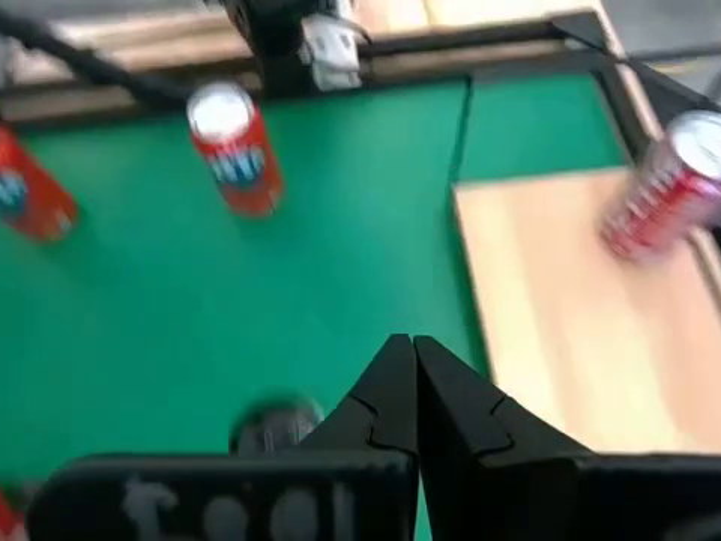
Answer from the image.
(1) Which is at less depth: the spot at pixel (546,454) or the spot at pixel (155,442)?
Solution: The spot at pixel (546,454)
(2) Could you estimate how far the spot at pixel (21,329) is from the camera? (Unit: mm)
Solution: 468 mm
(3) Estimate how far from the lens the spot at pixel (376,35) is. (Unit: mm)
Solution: 601 mm
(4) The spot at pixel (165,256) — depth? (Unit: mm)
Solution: 496 mm
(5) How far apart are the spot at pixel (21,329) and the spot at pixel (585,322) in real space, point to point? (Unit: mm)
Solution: 515 mm
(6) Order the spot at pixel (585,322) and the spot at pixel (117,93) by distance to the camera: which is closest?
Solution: The spot at pixel (585,322)
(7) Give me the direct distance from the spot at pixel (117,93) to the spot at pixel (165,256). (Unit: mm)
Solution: 227 mm
